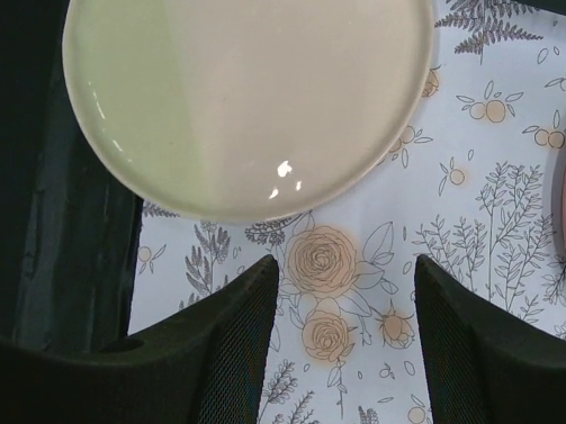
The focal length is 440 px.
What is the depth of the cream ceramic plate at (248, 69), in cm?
24.8
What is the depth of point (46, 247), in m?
0.260
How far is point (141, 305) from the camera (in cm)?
25.4
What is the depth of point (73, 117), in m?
0.257
